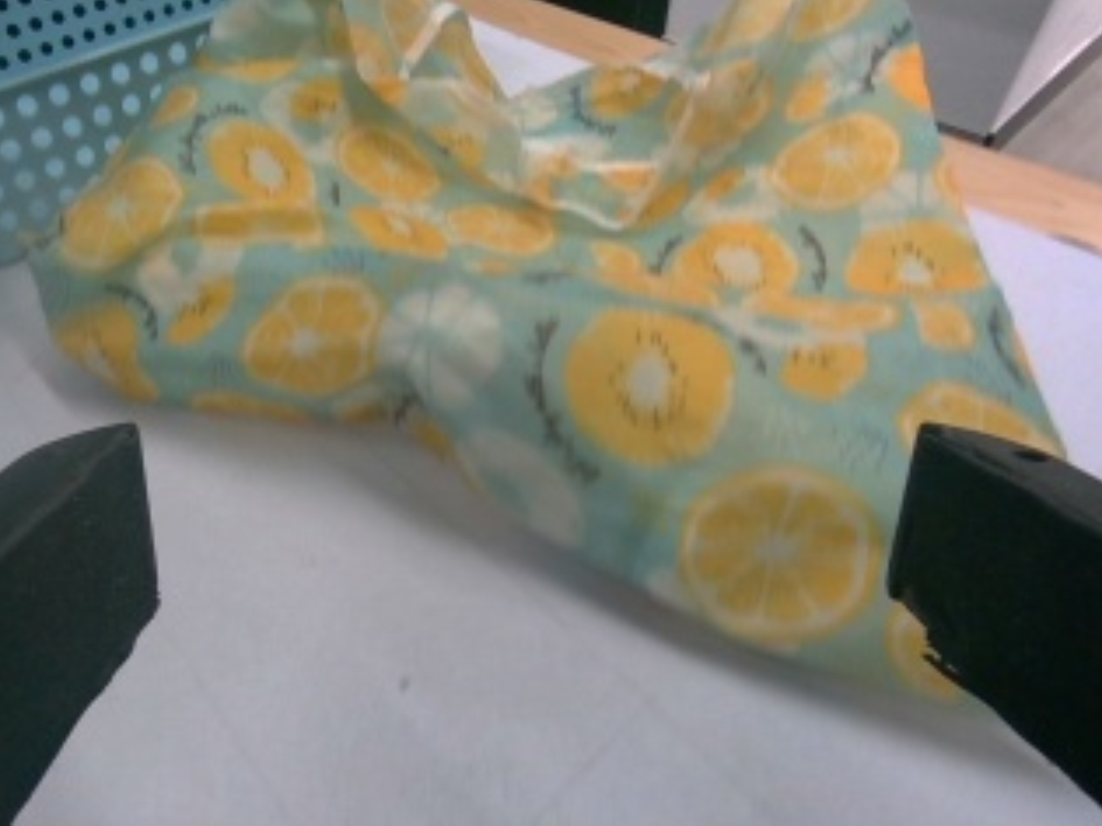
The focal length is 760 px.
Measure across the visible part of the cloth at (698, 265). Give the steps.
Physical span ≈ 34.5 cm
Edge pixels: (193, 63), (1044, 404)
Apparent span = √((1044 − 193)² + (404 − 63)²) = 917 px
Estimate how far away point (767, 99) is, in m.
0.332
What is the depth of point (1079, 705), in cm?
6.9
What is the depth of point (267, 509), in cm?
26.3
